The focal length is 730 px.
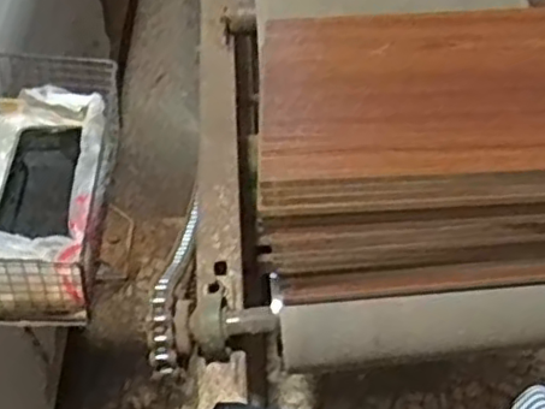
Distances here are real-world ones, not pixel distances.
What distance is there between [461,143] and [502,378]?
0.929 metres

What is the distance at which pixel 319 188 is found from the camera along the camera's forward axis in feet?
2.031

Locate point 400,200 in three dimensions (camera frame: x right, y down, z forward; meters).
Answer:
(0.111, -0.004, 0.629)

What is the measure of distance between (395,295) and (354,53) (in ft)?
0.807

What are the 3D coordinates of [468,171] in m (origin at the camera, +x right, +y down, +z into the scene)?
(0.167, -0.028, 0.609)

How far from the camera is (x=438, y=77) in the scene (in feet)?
2.285

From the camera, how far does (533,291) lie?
0.712 meters

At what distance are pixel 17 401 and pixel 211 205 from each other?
52.9 centimetres

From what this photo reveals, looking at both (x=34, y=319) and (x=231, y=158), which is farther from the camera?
(x=231, y=158)

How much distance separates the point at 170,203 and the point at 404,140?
130.9cm

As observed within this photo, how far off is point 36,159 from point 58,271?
0.287 meters

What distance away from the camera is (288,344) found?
717mm

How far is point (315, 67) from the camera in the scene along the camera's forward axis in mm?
715

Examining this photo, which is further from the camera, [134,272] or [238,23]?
[134,272]

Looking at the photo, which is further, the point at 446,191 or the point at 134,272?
the point at 134,272

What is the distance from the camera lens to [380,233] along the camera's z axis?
0.660m

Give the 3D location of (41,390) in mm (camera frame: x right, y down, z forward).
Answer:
(-377, 303, 1230)

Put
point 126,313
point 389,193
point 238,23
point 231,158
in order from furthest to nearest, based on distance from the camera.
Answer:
point 126,313 → point 238,23 → point 231,158 → point 389,193

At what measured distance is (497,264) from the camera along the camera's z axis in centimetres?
68.9

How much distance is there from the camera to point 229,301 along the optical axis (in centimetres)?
79.5

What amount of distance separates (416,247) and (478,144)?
0.112m

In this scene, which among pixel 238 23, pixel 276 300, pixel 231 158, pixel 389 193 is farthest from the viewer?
pixel 238 23

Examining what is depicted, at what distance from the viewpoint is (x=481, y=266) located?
69.2 centimetres
